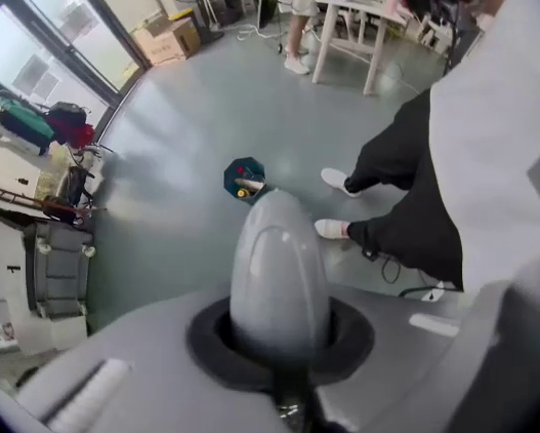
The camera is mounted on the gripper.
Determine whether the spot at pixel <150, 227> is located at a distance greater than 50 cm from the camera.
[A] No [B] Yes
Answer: [B]
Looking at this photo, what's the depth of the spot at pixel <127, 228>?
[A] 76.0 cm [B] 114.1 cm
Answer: [B]
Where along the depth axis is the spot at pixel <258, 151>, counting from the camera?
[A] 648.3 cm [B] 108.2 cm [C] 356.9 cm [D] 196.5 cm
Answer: [B]
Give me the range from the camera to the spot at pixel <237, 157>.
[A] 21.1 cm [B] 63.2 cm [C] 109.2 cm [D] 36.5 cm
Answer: [C]
